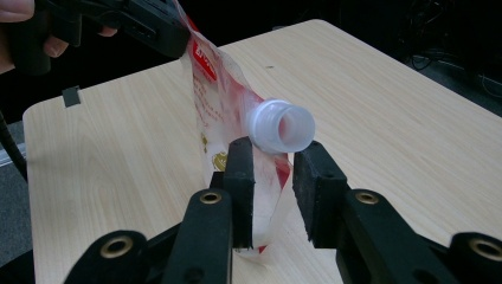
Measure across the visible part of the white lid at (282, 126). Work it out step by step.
Actual size ~ 2.1 cm
Endpoints: (248, 126), (314, 126)
Size in the image = 314 - 248 = 66 px
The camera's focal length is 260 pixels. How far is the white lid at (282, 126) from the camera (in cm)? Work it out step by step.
Distance = focal length * actual size / size in the image = 260 * 2.1 / 66 = 8.3 cm
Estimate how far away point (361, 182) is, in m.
0.303
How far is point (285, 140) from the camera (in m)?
0.078
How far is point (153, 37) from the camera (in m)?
0.164
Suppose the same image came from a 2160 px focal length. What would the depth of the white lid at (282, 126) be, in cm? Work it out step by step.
Distance = focal length * actual size / size in the image = 2160 * 2.1 / 66 = 68.7 cm
